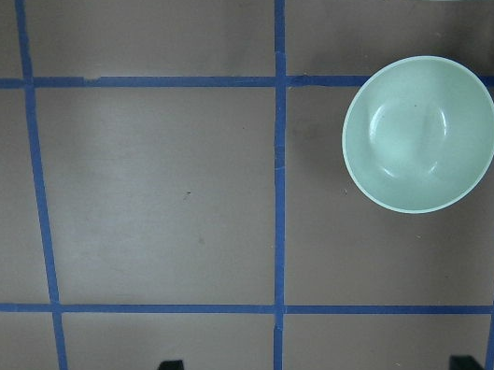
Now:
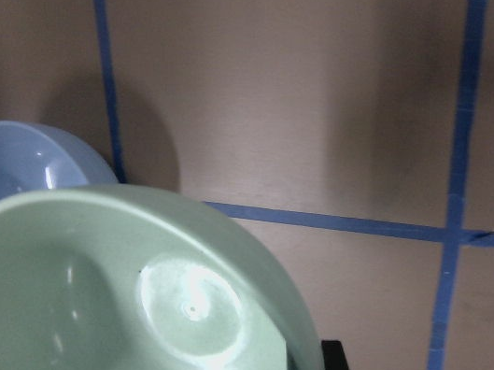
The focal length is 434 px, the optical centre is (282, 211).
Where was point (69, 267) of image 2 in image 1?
out of view
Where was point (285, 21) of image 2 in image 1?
out of view
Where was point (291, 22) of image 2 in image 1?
out of view
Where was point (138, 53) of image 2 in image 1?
out of view
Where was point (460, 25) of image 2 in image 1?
out of view
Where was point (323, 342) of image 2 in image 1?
on the gripper
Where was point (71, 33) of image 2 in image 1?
out of view
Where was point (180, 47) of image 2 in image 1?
out of view
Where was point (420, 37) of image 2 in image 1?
out of view
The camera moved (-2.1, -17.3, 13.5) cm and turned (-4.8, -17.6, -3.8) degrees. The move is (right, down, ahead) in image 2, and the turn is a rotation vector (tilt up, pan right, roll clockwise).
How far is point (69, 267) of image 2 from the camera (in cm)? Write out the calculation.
Match in image 1: out of view, so can't triangulate
Depth: about 16.9 cm
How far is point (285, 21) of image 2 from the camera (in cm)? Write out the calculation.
Match in image 1: out of view, so can't triangulate
Depth: about 26.5 cm
